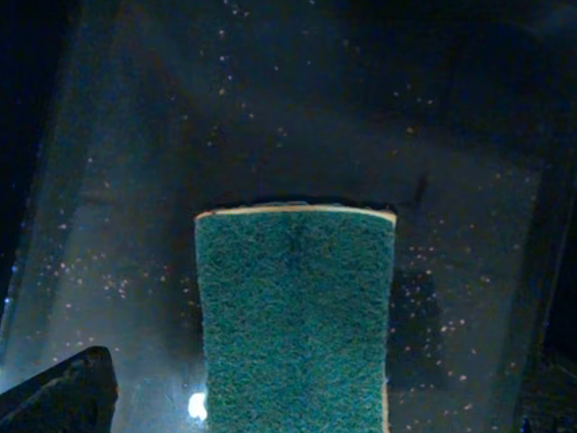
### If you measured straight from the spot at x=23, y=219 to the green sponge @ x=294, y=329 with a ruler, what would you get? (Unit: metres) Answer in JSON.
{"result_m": 0.093}

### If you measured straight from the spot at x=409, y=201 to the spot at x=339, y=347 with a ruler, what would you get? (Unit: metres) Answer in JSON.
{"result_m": 0.051}

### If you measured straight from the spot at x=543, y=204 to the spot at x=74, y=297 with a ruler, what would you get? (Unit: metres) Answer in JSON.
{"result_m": 0.156}

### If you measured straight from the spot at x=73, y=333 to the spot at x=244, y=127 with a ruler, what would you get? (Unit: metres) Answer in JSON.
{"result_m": 0.087}

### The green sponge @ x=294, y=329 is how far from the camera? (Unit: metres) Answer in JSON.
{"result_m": 0.128}

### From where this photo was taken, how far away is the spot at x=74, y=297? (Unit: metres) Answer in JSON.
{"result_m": 0.146}

